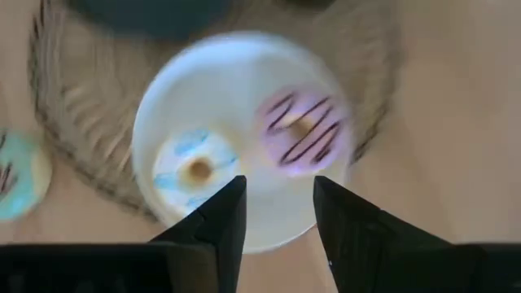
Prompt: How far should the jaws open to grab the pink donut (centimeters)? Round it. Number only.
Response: 8

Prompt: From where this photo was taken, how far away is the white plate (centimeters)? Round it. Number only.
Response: 27

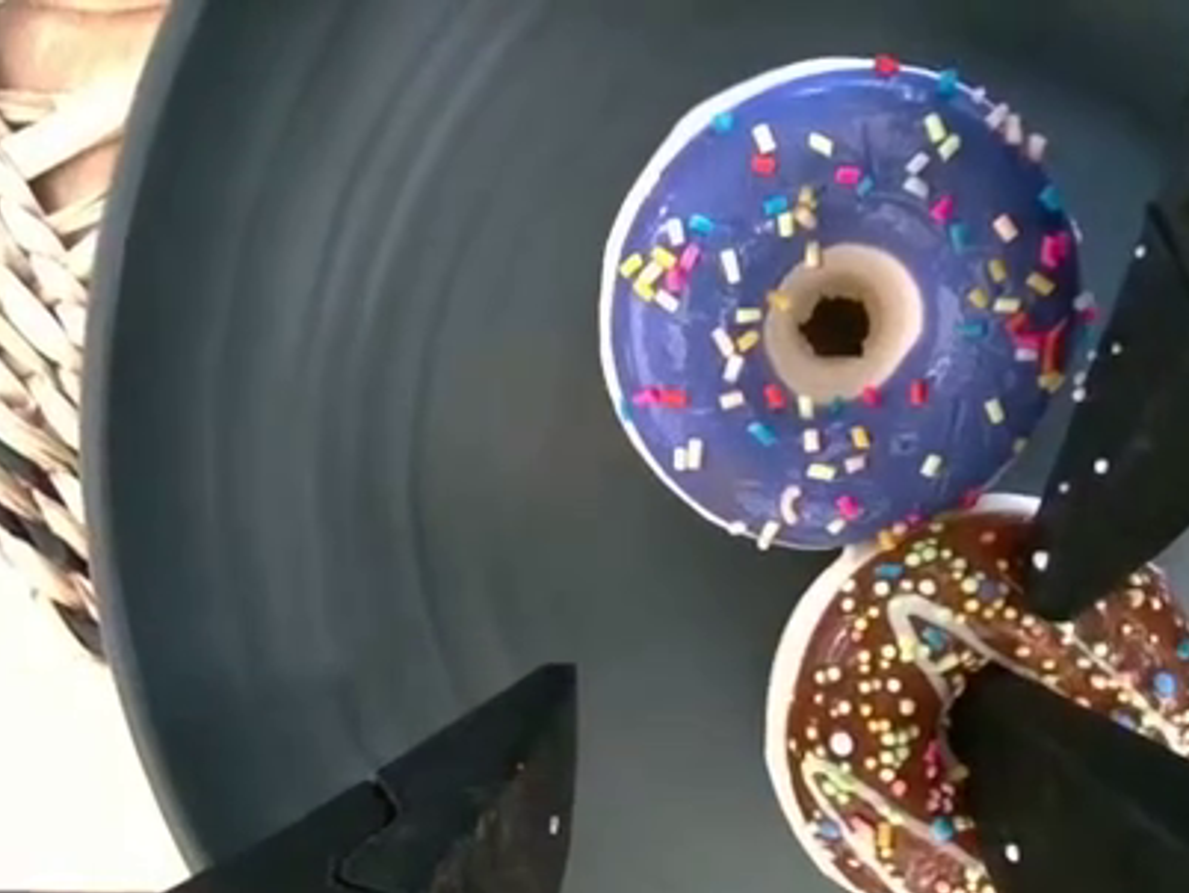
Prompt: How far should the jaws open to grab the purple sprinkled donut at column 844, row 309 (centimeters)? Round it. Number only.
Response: 5

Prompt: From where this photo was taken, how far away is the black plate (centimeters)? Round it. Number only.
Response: 10

